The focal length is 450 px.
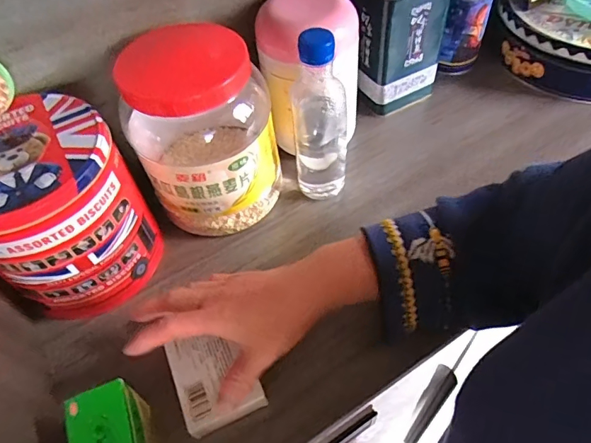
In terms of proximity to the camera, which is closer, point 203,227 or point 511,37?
point 203,227

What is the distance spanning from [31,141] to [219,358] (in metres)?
0.241

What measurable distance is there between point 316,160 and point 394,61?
0.547 feet

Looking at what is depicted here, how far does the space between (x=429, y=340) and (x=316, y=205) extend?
0.198m

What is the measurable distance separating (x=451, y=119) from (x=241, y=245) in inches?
13.08

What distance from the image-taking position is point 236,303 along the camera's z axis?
0.358 m

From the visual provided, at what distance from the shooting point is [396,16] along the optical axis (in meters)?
0.496

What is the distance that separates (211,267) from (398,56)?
13.24 inches

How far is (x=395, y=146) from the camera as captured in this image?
57.1cm

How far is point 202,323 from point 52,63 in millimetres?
279

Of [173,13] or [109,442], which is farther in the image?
[173,13]

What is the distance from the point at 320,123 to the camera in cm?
48.8

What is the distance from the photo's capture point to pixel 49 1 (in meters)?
0.387

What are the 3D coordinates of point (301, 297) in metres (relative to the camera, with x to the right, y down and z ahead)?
(0.005, 0.061, 0.361)

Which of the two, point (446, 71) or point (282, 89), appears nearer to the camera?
point (282, 89)

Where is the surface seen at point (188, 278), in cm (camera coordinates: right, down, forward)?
(-11.3, 6.0, 47.8)

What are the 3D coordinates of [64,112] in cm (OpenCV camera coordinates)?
(-20.2, -9.6, 39.7)

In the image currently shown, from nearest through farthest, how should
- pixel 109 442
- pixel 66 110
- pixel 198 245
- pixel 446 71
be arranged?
1. pixel 109 442
2. pixel 66 110
3. pixel 198 245
4. pixel 446 71

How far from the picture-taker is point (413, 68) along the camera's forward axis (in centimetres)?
56.9

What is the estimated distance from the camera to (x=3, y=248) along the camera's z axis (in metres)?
0.355

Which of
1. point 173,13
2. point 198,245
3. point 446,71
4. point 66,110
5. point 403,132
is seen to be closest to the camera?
point 66,110

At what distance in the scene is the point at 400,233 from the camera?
367 mm

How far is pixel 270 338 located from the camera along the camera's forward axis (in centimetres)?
35.3
